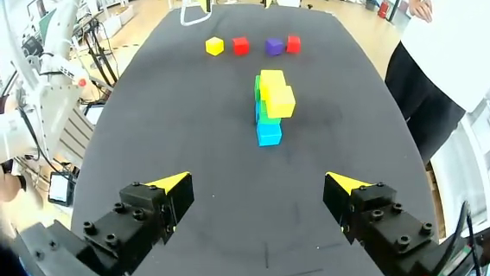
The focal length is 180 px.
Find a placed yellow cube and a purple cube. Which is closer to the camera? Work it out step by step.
Placed yellow cube: pixel (270, 78), depth ≈ 23.9 cm
Purple cube: pixel (273, 44), depth ≈ 40.1 cm
Comparison: 23.9 < 40.1
Closer: placed yellow cube
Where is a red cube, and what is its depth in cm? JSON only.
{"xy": [240, 43], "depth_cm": 39.5}
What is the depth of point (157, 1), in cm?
269.0
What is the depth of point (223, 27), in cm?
49.9
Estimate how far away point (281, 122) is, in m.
0.303
